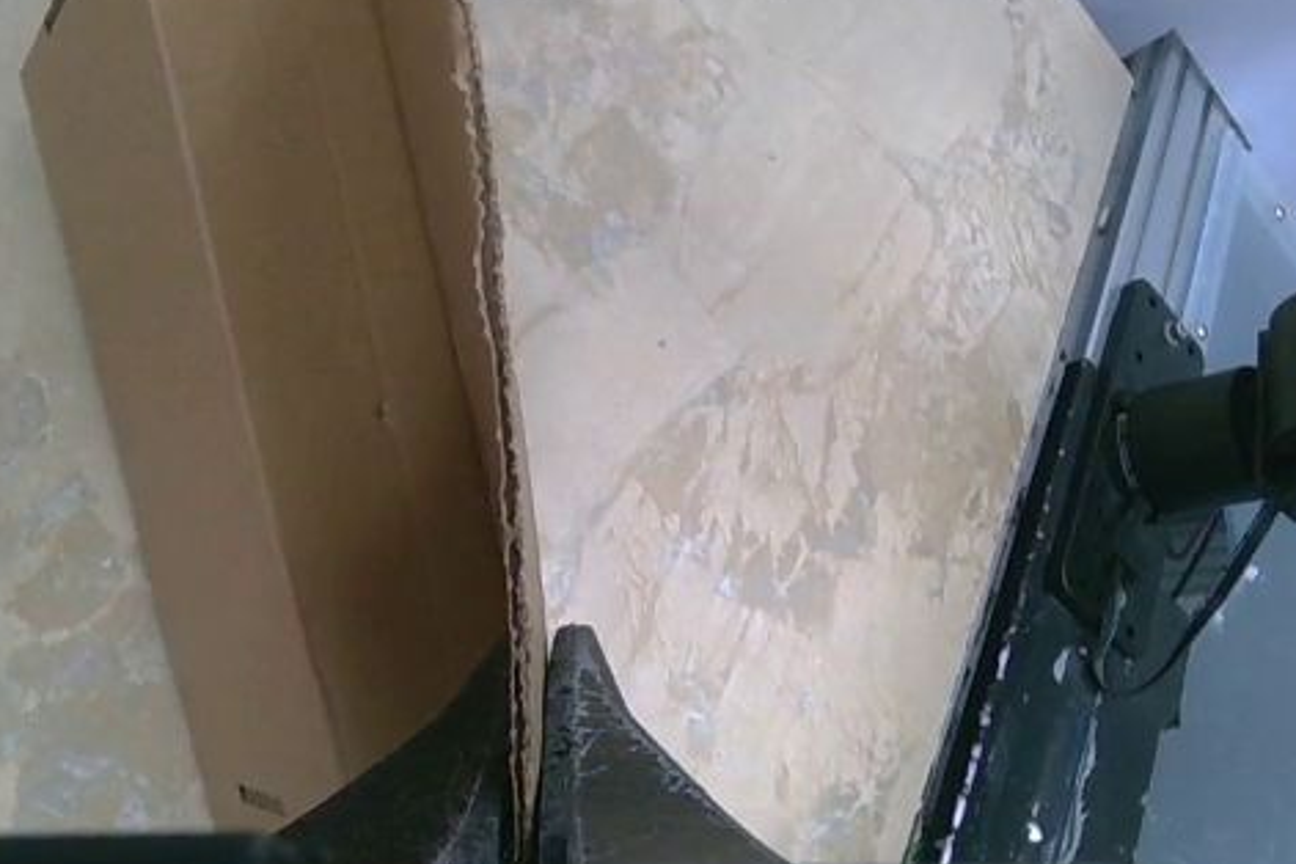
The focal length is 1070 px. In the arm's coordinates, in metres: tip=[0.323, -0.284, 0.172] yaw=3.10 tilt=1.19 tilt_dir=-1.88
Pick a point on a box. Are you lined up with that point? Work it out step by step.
Box: pixel (251, 81)
Where the gripper would land if lowered straight down: (373, 685)
Gap right in the picture: about -0.038 m
Gap up in the picture: about 0.098 m
Picture right, in the arm's axes = (cos(yaw), sin(yaw)) = (cos(3.10), sin(3.10)) = (-0.999, 0.042)
Picture up, in the arm's axes = (-sin(yaw), cos(yaw)) = (-0.042, -0.999)
Move = gap right * picture right + gap up * picture up = -0.038 * (-0.999, 0.042) + 0.098 * (-0.042, -0.999) = (0.034, -0.099) m
Target = tip + move = (0.323, -0.284) + (0.034, -0.099) = (0.357, -0.383) m
Distance to move = sqrt(0.034^2 + (-0.099)^2) = 0.105 m
Lined up (within 0.02 m)? 0.105 >= 0.02, so no
